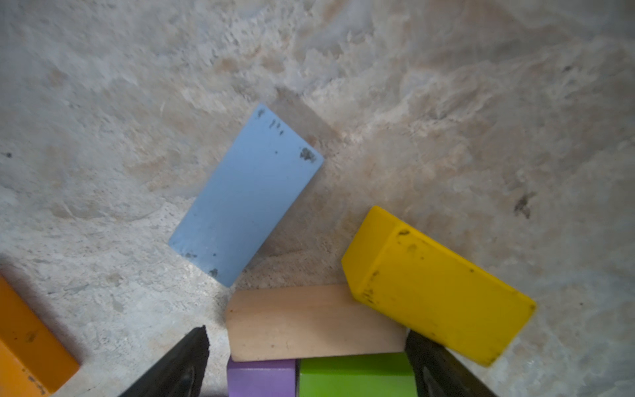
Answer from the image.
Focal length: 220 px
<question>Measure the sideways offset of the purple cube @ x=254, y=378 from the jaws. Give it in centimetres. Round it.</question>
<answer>left by 2 cm</answer>
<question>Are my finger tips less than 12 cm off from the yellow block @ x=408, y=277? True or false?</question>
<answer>true</answer>
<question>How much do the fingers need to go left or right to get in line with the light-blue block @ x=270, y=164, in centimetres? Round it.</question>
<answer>left by 1 cm</answer>
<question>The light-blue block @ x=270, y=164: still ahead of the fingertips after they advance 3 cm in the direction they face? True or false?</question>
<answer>false</answer>
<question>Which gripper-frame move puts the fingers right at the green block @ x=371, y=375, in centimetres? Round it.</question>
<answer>right by 3 cm / down by 2 cm / back by 0 cm</answer>
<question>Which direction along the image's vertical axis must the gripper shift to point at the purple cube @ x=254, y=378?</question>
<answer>down</answer>
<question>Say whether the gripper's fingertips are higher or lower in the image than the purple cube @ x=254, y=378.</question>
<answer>higher</answer>
